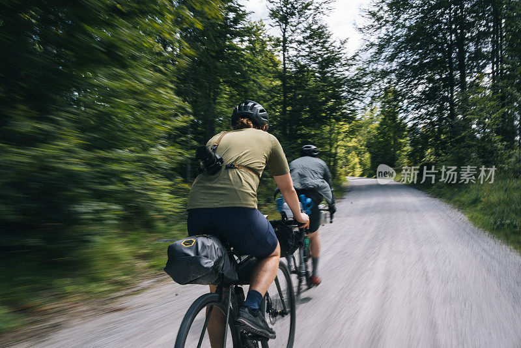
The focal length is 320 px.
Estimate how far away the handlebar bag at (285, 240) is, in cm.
240.8
